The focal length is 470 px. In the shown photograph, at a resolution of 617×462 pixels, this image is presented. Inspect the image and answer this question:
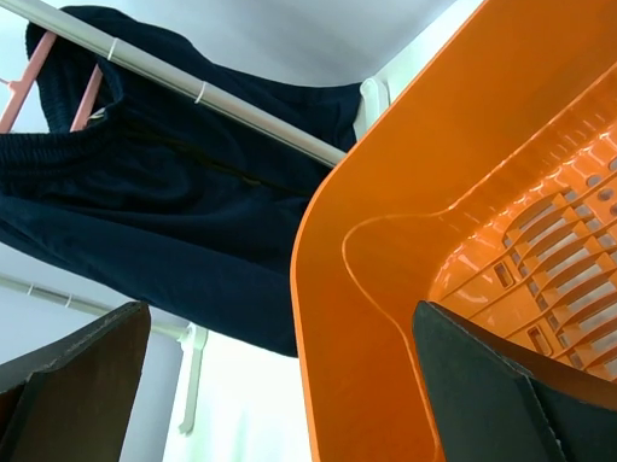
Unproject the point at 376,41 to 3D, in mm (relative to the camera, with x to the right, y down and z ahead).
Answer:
(99, -281, 717)

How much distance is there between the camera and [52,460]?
8.4 centimetres

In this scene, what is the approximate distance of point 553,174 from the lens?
38.1 centimetres

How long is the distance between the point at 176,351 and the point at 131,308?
2.976ft

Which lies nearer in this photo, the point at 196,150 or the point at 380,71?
the point at 196,150

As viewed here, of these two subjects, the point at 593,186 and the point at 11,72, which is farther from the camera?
the point at 11,72

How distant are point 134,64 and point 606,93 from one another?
1.280ft

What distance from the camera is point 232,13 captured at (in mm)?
690

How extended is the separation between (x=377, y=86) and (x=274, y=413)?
1.494 ft

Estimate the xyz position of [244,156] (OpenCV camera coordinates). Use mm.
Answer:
(-76, -88, 560)

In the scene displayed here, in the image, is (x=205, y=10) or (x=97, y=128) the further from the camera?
(x=205, y=10)

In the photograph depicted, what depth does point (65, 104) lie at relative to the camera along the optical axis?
0.50 metres

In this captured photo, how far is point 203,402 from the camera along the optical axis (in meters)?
0.79

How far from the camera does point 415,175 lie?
0.38m

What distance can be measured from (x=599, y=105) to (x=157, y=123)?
40.5cm

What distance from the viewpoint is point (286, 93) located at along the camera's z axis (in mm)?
699

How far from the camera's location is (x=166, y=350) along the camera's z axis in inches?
38.12

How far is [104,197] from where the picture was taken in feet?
1.45

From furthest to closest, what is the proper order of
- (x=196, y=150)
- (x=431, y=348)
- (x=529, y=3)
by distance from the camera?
(x=196, y=150) → (x=529, y=3) → (x=431, y=348)

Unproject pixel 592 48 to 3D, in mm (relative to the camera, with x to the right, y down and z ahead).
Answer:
(187, -120, 323)

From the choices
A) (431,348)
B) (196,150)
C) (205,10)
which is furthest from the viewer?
(205,10)

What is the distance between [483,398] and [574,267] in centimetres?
28.2

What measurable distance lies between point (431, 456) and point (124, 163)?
38.0 cm
